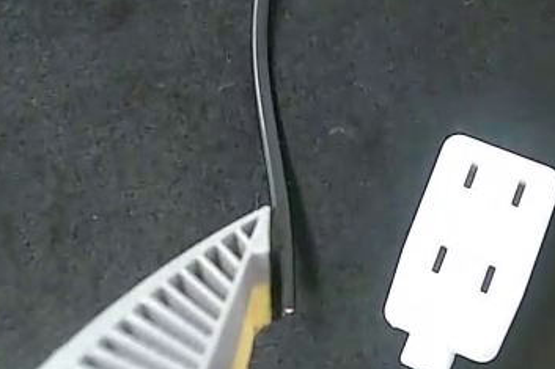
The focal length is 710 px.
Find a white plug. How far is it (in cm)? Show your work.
Location: (475, 239)
Endpoints: (406, 239), (526, 286)
Apparent size = √((526 − 406)² + (286 − 239)²) = 129 px
Real size ≈ 2.9 cm
Distance = focal length × real size / apparent size = 710 × 2.9 / 129 = 16.0 cm
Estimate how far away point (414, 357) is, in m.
0.165
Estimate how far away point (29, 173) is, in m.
0.202
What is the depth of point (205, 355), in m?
0.093
